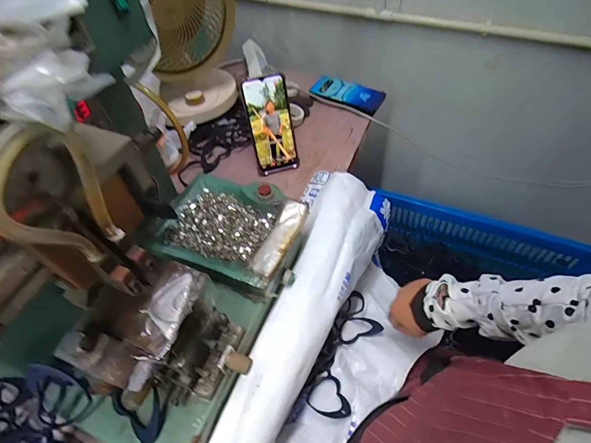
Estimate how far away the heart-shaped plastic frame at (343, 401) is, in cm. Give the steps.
Endpoints: (315, 381), (346, 417)
Physical span ≈ 7.2 cm
Apparent span = √((346 − 315)² + (417 − 381)²) = 48 px
Focal length ≈ 350 px
Distance from the camera = focal length × physical span / apparent span = 350 × 7.2 / 48 = 52.5 cm
